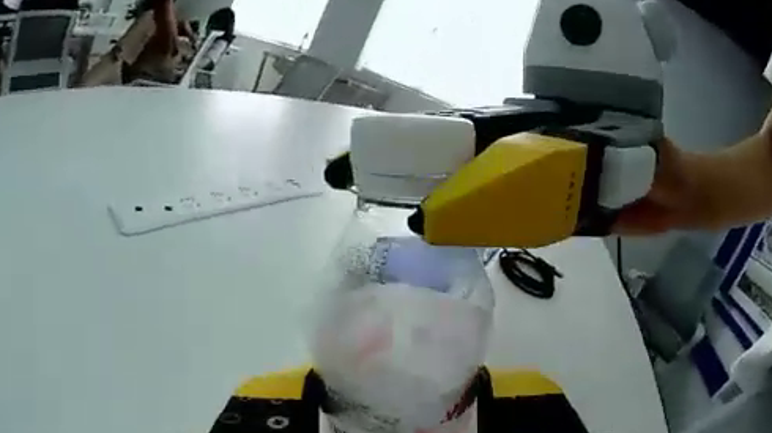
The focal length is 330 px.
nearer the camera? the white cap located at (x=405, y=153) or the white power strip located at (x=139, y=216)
white cap
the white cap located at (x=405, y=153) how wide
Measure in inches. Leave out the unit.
1.1
